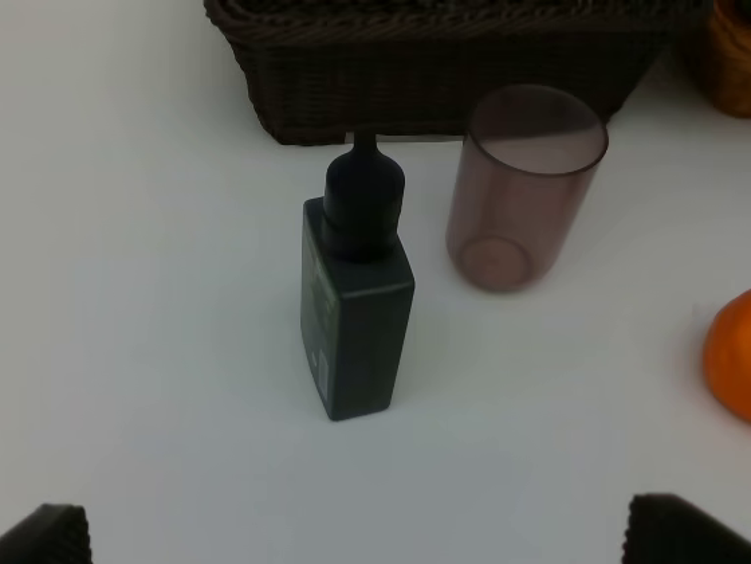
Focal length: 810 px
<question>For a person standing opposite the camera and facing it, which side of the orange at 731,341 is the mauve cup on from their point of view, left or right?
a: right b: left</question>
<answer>a: right</answer>
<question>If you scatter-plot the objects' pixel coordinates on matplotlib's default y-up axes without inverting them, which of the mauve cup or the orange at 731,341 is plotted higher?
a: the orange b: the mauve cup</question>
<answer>a: the orange</answer>
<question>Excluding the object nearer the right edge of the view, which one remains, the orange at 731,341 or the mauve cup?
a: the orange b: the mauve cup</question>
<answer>b: the mauve cup</answer>
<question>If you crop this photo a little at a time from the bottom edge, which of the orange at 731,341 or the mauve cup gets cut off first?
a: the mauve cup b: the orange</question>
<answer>b: the orange</answer>
